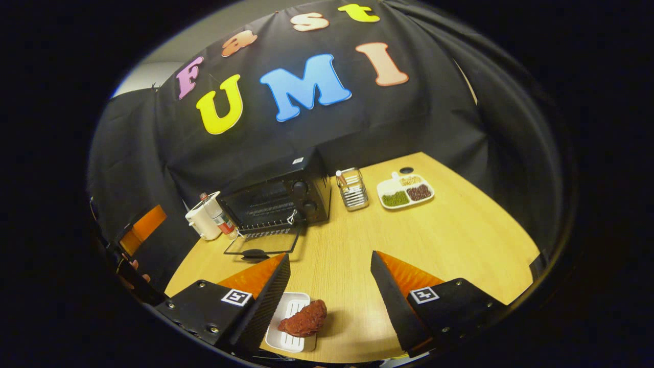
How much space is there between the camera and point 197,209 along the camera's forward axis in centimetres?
53.0

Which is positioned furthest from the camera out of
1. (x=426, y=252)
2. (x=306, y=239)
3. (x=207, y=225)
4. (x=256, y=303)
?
(x=207, y=225)

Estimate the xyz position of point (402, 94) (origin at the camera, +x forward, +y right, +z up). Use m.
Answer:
(0.570, 0.329, 0.470)

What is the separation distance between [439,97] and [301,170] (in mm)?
745

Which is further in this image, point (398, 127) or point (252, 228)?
point (398, 127)

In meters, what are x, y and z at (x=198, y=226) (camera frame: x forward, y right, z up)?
(0.518, -0.552, -0.185)

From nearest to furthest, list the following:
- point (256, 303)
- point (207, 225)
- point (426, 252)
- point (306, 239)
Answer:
point (256, 303), point (426, 252), point (306, 239), point (207, 225)

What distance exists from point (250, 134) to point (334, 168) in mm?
457

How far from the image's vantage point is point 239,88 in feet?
1.907

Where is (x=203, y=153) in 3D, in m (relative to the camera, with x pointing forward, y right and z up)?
(0.733, -0.726, 0.225)

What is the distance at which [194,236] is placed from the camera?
0.880 meters

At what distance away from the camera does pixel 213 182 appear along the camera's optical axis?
0.812 metres

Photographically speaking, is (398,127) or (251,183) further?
(398,127)

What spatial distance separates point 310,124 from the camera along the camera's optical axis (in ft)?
2.200

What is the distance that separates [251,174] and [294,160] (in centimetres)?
18.2

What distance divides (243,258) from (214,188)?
67.2 centimetres

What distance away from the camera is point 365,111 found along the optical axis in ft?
2.059

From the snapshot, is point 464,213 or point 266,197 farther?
point 266,197

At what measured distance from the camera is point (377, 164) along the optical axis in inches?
28.90

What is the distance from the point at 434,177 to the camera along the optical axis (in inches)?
19.16

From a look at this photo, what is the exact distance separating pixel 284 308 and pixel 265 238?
277 millimetres

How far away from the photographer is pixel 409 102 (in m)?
0.583

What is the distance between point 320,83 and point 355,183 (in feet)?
1.698
